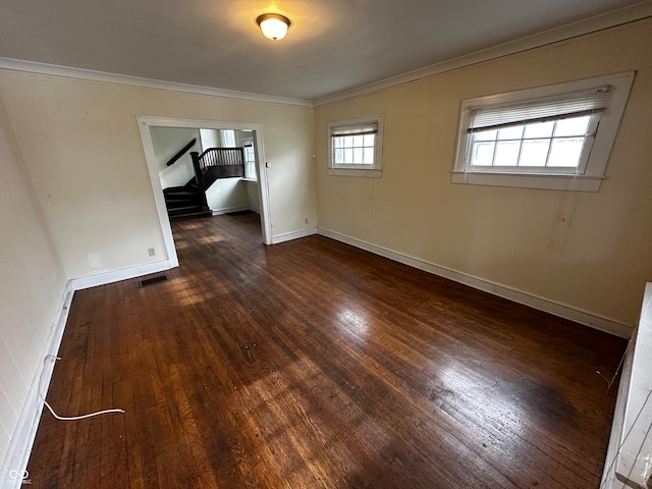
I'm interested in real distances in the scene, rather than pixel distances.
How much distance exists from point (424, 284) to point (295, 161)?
123 inches

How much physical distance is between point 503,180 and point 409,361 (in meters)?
2.02

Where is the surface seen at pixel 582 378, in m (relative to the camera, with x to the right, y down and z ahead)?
(1.81, 0.95, 1.83)

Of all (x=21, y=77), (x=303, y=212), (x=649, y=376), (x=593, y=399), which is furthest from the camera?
(x=303, y=212)

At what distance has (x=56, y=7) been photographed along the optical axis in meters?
1.66

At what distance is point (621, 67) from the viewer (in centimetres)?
191

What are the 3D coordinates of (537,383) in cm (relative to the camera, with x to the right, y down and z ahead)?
(147, 97, 180)

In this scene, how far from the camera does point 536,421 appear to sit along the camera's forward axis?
1.55 meters

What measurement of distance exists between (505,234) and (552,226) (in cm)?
39

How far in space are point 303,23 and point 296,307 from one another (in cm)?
248

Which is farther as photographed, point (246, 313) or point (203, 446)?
point (246, 313)

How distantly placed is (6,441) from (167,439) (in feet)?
2.50

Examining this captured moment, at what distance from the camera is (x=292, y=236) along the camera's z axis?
5.10m

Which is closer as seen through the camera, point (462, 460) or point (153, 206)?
point (462, 460)

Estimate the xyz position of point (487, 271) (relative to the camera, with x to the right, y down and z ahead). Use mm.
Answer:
(1830, 306, 2938)

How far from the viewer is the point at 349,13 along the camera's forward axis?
1818 mm

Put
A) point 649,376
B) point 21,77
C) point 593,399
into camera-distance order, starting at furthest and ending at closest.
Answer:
point 21,77, point 593,399, point 649,376

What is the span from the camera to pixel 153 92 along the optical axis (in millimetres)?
3271

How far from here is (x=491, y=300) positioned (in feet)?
9.28

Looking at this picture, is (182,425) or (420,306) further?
(420,306)

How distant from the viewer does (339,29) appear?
2.03 metres

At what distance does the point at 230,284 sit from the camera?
3.31 metres

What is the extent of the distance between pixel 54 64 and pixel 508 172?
15.5 feet
